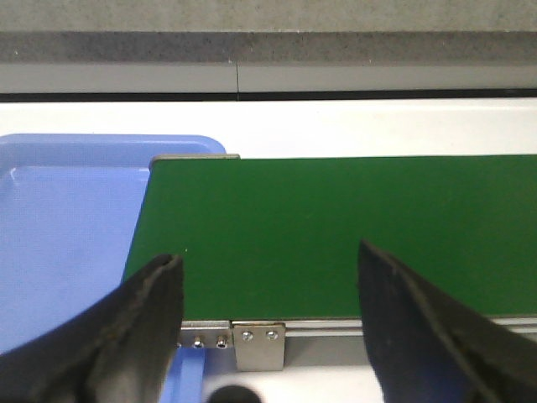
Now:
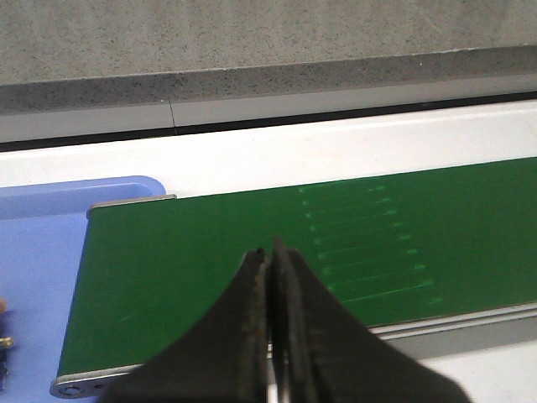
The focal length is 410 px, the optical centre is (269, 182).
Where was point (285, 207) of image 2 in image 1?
[357, 179]
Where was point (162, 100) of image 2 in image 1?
[229, 61]
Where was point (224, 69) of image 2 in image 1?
[297, 31]
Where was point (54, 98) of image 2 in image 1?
[122, 50]
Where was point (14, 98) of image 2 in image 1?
[84, 46]
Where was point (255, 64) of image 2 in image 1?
[331, 29]
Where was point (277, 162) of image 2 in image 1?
[343, 136]
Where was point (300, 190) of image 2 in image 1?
[375, 162]
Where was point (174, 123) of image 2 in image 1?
[237, 88]
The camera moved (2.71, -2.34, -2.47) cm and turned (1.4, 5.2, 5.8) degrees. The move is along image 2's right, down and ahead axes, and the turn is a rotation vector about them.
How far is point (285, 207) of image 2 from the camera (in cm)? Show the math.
Same point in image 1: (357, 179)
Lens distortion: small
Without the rotation = (357, 179) rotated by (-1.4, -5.2, -5.8) degrees = (319, 182)
Disparity in x = 319 - 285 = 34 px
Pixels from centre = 319 - 269 = 50 px
Depth = (focal length * move right - pixels from centre * move ahead) / disparity = (410 * 2.71 - 50 * (-2.47)) / 34 = (1111.1 - (-123.5)) / 34 = 1234.6 / 34 = 36.3 cm
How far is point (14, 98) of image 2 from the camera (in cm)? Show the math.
Same point in image 1: (84, 46)
Lens distortion: small
Without the rotation = (84, 46) rotated by (-1.4, -5.2, -5.8) degrees = (26, 73)
Disparity in y = 73 - 98 = -25 px
Pixels from centre = 73 - 182 = -109 px
Depth = (focal length * move down - pixels from centre * move ahead) / disparity = (410 * (-2.34) - (-109) * (-2.47)) / (-25) = (-959.4 - 269.23) / (-25) = -1228.63 / (-25) = 49.1 cm
